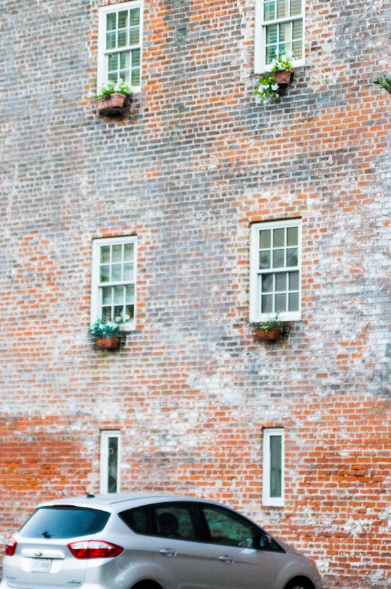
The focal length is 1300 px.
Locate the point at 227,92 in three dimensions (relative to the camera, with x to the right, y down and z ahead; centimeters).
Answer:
(47, -301, 1935)

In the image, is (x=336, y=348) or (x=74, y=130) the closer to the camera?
(x=336, y=348)

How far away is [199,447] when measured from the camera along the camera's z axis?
1893cm

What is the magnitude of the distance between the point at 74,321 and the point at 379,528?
20.1 ft

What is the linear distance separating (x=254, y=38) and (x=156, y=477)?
6.65 m

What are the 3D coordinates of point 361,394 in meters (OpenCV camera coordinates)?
(2.23, 1.33, 17.48)

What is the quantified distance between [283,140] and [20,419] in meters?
6.29

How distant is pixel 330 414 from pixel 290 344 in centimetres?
116

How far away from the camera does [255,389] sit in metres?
18.5

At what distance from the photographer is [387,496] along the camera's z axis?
56.0 ft

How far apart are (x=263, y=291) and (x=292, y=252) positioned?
743 mm

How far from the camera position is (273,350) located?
60.4ft

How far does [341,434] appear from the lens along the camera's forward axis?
17.6 meters

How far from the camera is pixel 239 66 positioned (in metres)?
19.3

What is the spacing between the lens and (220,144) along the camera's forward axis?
19343 mm

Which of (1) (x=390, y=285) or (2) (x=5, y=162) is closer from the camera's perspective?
(1) (x=390, y=285)

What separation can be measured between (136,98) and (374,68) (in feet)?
13.7

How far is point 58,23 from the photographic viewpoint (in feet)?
70.1

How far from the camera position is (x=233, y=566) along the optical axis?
590 inches

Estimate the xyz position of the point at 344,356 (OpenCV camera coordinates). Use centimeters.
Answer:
(202, 84, 1769)
